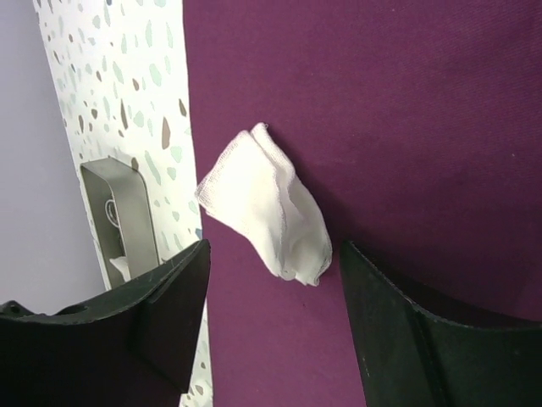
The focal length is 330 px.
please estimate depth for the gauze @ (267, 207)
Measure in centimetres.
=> approx. 15.3 centimetres
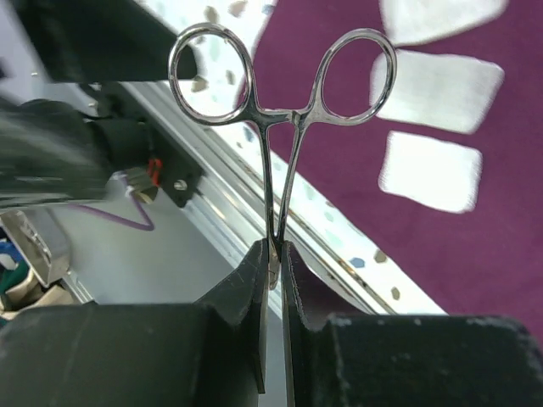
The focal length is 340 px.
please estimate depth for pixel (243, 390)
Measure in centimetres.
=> approx. 6.2 centimetres
